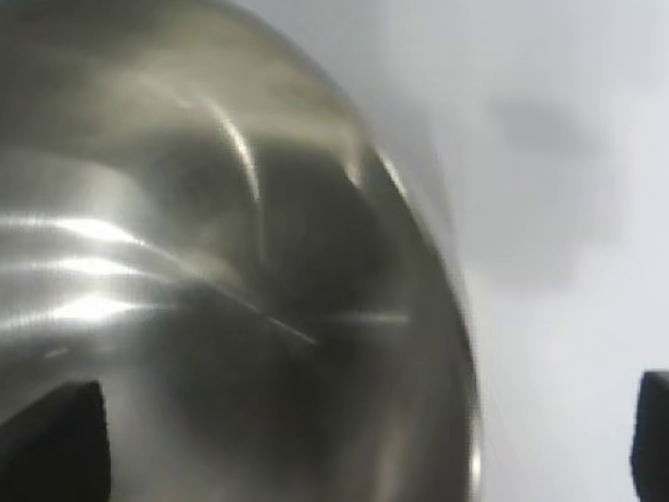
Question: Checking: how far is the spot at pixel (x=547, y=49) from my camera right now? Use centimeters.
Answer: 21.7

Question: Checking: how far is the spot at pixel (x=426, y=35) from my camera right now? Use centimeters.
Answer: 22.9

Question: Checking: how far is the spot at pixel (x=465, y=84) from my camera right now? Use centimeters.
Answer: 22.7

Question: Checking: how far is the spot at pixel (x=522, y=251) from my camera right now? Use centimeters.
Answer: 22.6

